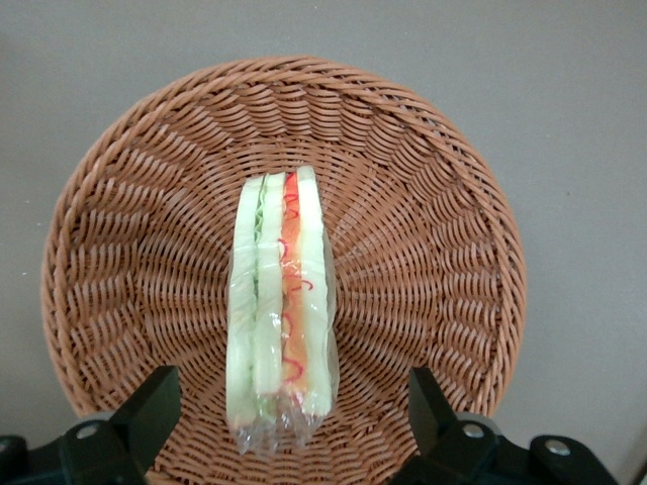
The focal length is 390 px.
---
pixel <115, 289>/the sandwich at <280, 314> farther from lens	Pixel <115, 289>
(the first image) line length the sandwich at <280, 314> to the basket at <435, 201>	14.0 centimetres
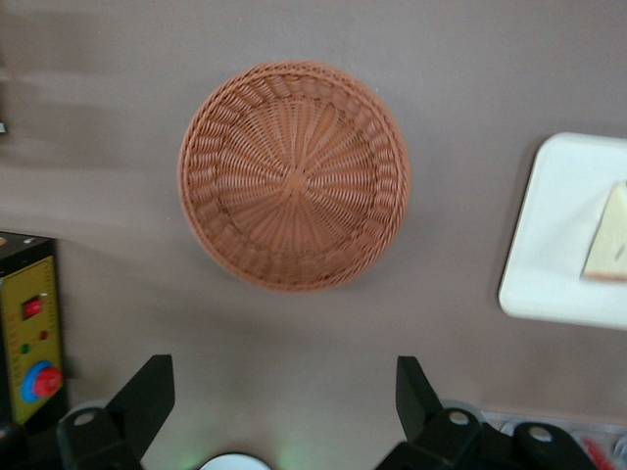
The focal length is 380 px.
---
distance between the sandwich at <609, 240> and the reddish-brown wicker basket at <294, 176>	46.0 centimetres
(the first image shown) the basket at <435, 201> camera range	25.9 centimetres
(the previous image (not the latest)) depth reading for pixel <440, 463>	8.9 centimetres
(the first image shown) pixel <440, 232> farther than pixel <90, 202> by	3.7 centimetres
